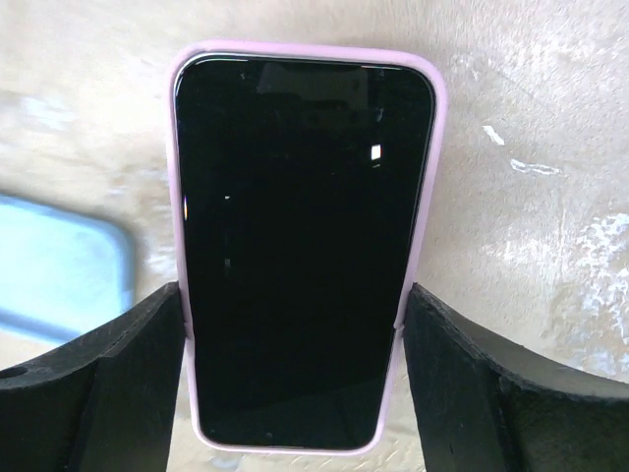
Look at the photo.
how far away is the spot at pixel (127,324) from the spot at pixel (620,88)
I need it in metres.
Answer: 0.171
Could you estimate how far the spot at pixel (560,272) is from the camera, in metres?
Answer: 0.173
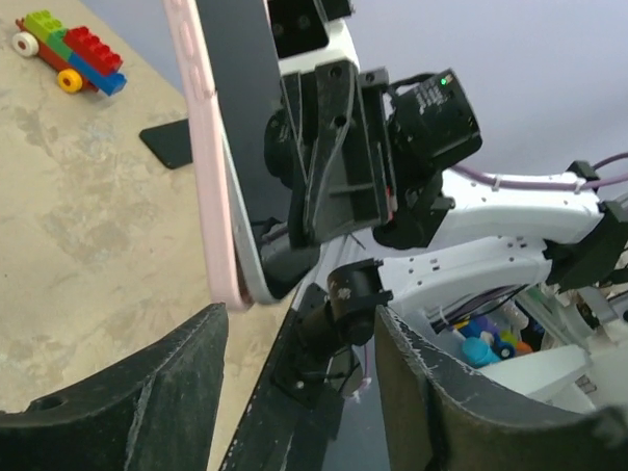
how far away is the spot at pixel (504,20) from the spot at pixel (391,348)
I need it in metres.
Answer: 0.661
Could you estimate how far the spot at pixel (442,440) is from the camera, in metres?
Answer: 0.067
